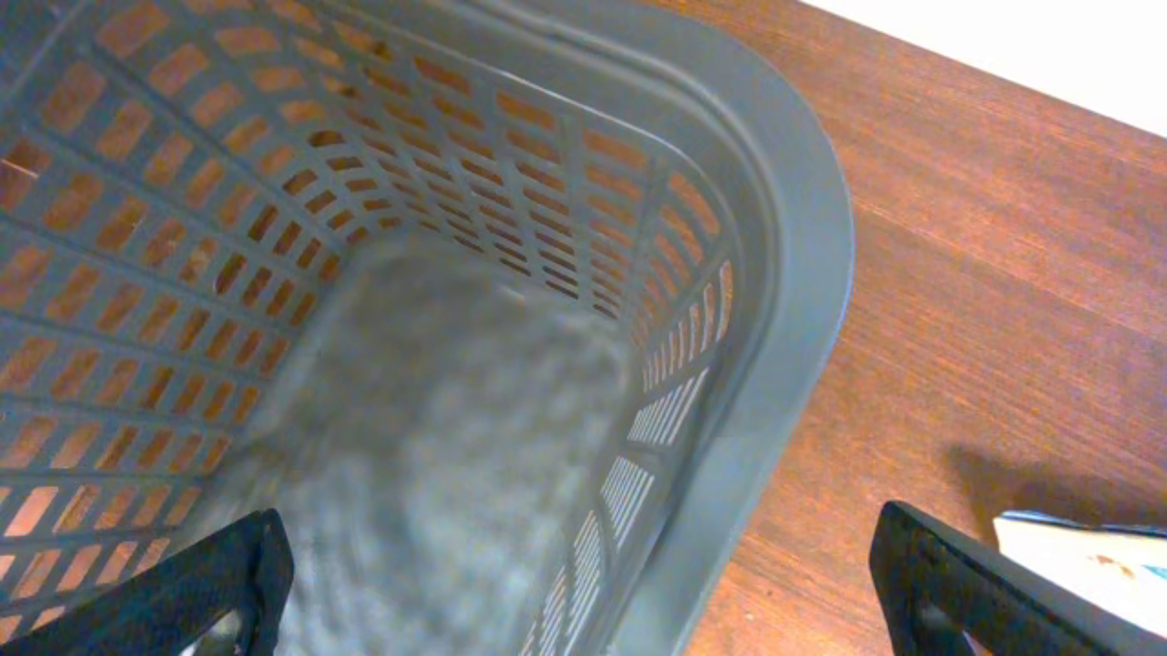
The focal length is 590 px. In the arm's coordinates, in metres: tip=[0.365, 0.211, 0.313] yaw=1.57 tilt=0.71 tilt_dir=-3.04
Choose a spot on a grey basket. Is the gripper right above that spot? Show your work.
Grey basket: pixel (245, 135)
Where the gripper would land: (624, 493)
Gap right in the picture ≈ -0.193 m
Gap up in the picture ≈ 0.182 m
Picture right, in the arm's axes = (cos(yaw), sin(yaw)) = (cos(1.57), sin(1.57)) = (0.001, 1.000)
Picture up, in the arm's axes = (-sin(yaw), cos(yaw)) = (-1.000, 0.001)
Move = gap right × picture right + gap up × picture up = -0.193 × (0.001, 1.000) + 0.182 × (-1.000, 0.001) = (-0.182, -0.193) m
New position = tip + move = (0.365, 0.211) + (-0.182, -0.193) = (0.183, 0.018) m
Length of the move = √((-0.182)² + (-0.193)²) = 0.265 m
Lined up (within 0.02 m)? 0.265 ≥ 0.02, so no
